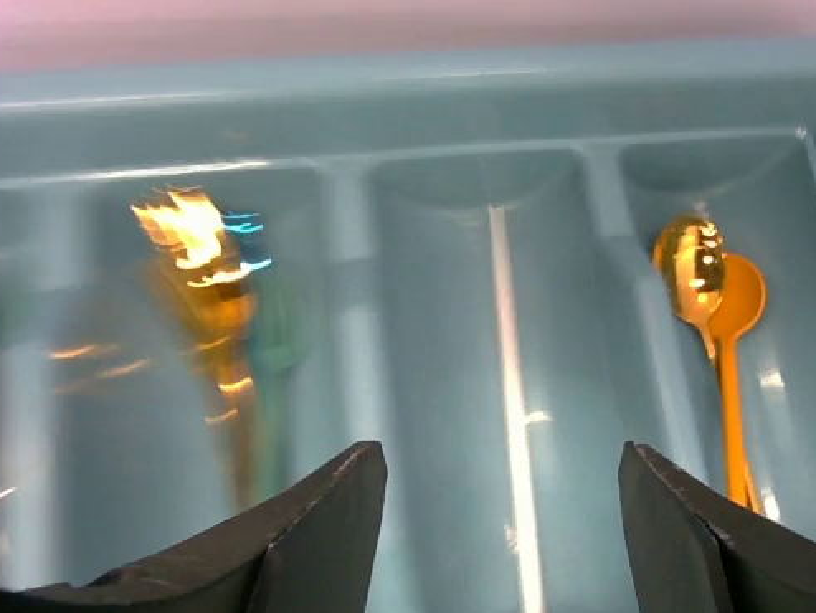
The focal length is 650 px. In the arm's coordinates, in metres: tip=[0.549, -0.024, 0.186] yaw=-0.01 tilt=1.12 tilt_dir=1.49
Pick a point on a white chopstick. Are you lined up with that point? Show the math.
White chopstick: at (517, 451)
Going straight down, the gripper lands at: (453, 499)
Offset right in the picture ≈ 0.032 m
Offset up in the picture ≈ 0.023 m
Picture right, in the arm's axes = (cos(yaw), sin(yaw)) = (cos(-0.01), sin(-0.01)) = (1.000, -0.010)
Picture up, in the arm's axes = (-sin(yaw), cos(yaw)) = (0.010, 1.000)
Move = offset right × picture right + offset up × picture up = 0.032 × (1.000, -0.010) + 0.023 × (0.010, 1.000) = (0.032, 0.023) m
Goal = tip + move = (0.549, -0.024) + (0.032, 0.023) = (0.581, -0.001) m
Length of the move = √(0.032² + 0.023²) = 0.039 m
Lined up (within 0.02 m)? 0.039 ≥ 0.02, so no
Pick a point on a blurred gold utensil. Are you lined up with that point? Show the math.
Blurred gold utensil: at (223, 319)
Going straight down, the gripper lands at: (453, 499)
Offset right in the picture ≈ -0.110 m
Offset up in the picture ≈ 0.081 m
Picture right, in the arm's axes = (cos(yaw), sin(yaw)) = (cos(-0.01), sin(-0.01)) = (1.000, -0.010)
Picture up, in the arm's axes = (-sin(yaw), cos(yaw)) = (0.010, 1.000)
Move = offset right × picture right + offset up × picture up = -0.110 × (1.000, -0.010) + 0.081 × (0.010, 1.000) = (-0.109, 0.082) m
Goal = tip + move = (0.549, -0.024) + (-0.109, 0.082) = (0.440, 0.058) m
Length of the move = √((-0.109)² + 0.082²) = 0.136 m
Lined up (within 0.02 m)? 0.136 ≥ 0.02, so no
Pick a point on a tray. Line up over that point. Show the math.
Tray: at (471, 75)
Going straight down, the gripper lands at: (453, 499)
Offset right in the picture ≈ -0.001 m
Offset up in the picture ≈ 0.170 m
Picture right, in the arm's axes = (cos(yaw), sin(yaw)) = (cos(-0.01), sin(-0.01)) = (1.000, -0.010)
Picture up, in the arm's axes = (-sin(yaw), cos(yaw)) = (0.010, 1.000)
Move = offset right × picture right + offset up × picture up = -0.001 × (1.000, -0.010) + 0.170 × (0.010, 1.000) = (0.001, 0.170) m
Goal = tip + move = (0.549, -0.024) + (0.001, 0.170) = (0.550, 0.146) m
Length of the move = √(0.001² + 0.170²) = 0.170 m
Lined up before the move (within 0.02 m)? 0.170 ≥ 0.02, so no
